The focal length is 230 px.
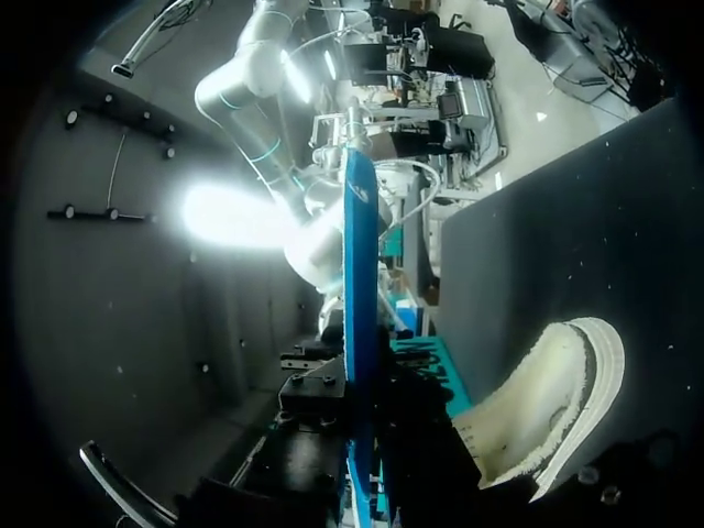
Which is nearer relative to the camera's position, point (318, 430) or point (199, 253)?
point (318, 430)

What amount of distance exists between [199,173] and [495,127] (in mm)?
2711

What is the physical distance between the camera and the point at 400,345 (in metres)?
0.589

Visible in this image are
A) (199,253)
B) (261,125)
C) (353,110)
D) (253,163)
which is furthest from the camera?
(199,253)

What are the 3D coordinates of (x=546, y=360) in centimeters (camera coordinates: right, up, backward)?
(12.8, -6.2, -11.3)

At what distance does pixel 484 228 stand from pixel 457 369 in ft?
0.984

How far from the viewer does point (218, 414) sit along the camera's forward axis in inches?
85.05

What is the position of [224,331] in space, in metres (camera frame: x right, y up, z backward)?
(-1.624, -0.732, -2.400)

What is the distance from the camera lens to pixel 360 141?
5.035ft

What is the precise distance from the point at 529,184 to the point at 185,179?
252.5cm

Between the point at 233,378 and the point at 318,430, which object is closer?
the point at 318,430

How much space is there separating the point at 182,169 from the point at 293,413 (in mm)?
2505

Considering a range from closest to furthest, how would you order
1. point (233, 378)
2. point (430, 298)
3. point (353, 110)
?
point (430, 298), point (353, 110), point (233, 378)

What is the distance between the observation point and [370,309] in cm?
7.9

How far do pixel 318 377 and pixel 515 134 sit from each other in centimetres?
170.4

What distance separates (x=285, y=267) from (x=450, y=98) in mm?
3269

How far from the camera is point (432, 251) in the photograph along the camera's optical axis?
1.255 meters

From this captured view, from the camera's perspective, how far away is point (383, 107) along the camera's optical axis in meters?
1.657

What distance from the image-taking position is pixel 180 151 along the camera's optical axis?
151.9cm

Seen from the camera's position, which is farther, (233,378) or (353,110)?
(233,378)

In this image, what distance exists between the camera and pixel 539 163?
2.919 feet

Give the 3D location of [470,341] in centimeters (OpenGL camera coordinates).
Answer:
(20.8, -13.3, -38.9)

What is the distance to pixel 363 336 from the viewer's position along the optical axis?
0.080m
